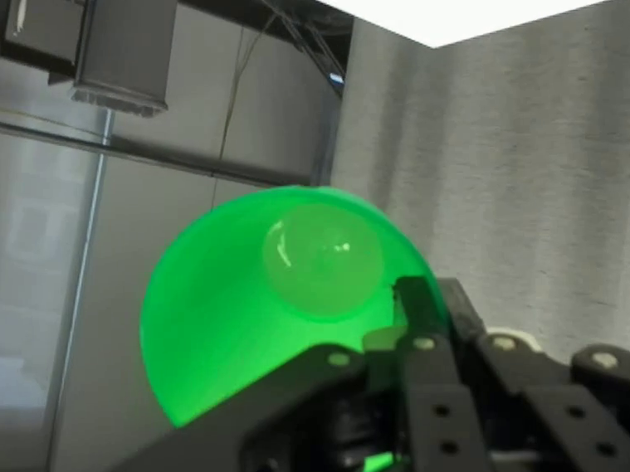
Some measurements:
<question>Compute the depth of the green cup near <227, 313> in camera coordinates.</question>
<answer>About 19.6 centimetres.</answer>
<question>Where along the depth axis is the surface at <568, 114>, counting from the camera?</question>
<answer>120.4 centimetres.</answer>
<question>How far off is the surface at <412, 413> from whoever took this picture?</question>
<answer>Somewhere near 9.7 centimetres.</answer>
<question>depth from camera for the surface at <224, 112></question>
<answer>Its depth is about 269.5 centimetres.</answer>
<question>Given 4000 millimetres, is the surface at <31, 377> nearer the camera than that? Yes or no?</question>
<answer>Yes</answer>
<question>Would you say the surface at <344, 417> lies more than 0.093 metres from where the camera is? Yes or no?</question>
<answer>Yes</answer>
